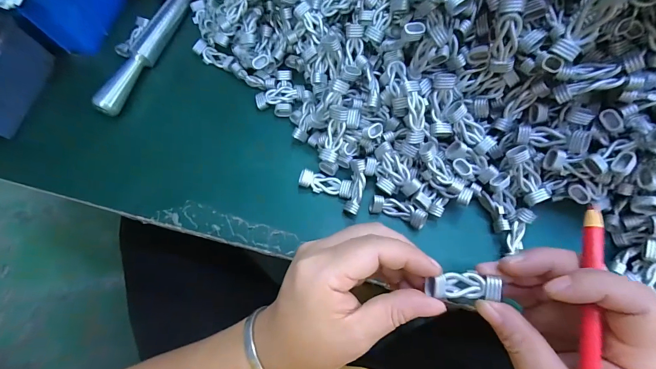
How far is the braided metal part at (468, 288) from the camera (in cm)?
19.2
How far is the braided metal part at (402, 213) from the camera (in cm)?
26.1
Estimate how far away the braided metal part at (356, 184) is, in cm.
26.4
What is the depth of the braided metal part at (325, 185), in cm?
27.2
